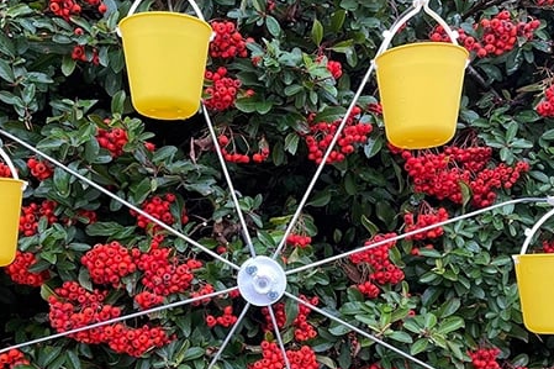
Q1. From the image, estimate how long the berry cluster at (460,174) really is.
(a) 56 millimetres
(b) 116 millimetres
A1. (b) 116 millimetres

Q2. Please tell me whether the ferris wheel bird feeder at (258,285) or the berry cluster at (460,174) is farther from the camera.
(a) the berry cluster
(b) the ferris wheel bird feeder
A2. (a) the berry cluster

